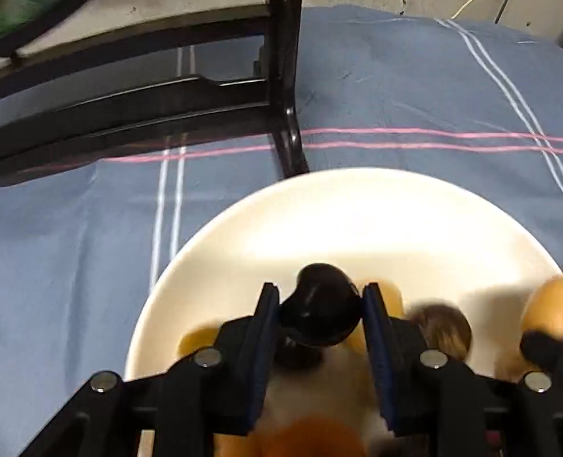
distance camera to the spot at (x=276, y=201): 199 millimetres
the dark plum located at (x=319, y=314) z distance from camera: 116 millimetres
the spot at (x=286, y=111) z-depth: 206 millimetres
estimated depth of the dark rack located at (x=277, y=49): 187 millimetres
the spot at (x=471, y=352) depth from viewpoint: 174 millimetres
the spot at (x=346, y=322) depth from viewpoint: 117 millimetres
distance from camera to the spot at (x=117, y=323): 189 millimetres
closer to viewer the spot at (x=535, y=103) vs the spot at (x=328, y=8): the spot at (x=535, y=103)
